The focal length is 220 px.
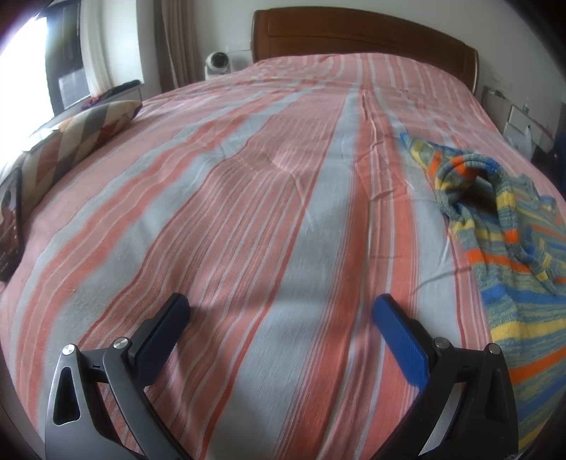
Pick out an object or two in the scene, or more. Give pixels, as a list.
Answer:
- patterned pillow (78, 134)
- wooden headboard (353, 32)

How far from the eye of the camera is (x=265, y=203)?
0.145 metres

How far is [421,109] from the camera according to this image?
45.1 cm

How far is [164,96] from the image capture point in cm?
51.5

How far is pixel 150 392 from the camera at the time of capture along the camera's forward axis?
0.211ft

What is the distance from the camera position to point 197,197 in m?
0.151

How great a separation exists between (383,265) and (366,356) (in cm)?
5.0

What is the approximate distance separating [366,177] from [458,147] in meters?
0.271

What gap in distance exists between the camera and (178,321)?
0.083 m

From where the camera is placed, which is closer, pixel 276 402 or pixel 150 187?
pixel 276 402

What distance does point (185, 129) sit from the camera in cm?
26.1

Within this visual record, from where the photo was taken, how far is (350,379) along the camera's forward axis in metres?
0.072

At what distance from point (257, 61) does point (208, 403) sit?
1970 mm

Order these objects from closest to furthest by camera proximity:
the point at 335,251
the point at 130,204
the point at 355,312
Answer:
the point at 355,312
the point at 335,251
the point at 130,204

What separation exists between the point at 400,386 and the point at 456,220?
0.388 ft

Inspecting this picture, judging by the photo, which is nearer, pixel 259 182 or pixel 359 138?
pixel 259 182

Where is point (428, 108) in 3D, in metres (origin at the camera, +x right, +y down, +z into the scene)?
(0.479, -0.415, 0.506)

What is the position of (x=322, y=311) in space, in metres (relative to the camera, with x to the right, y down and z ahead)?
(0.018, 0.035, 0.093)
